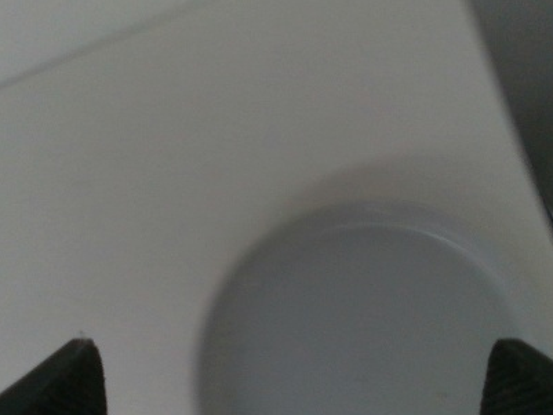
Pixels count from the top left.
Question: The surface at 483,331 further away than the surface at 86,221? Answer in JSON.
Answer: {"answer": false}

Question: what is distance of the grey bowl @ 362,342 to the camera
Measure in m. Answer in JSON.
Answer: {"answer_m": 0.340}

Question: how far is the surface at 326,261 from the grey bowl @ 362,342 in real life
Measure in m. Answer in JSON.
Answer: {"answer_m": 0.049}

Question: Please report the distance between the lens and the surface at 326,261. Measure in m. Answer in JSON.
Answer: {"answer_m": 0.353}

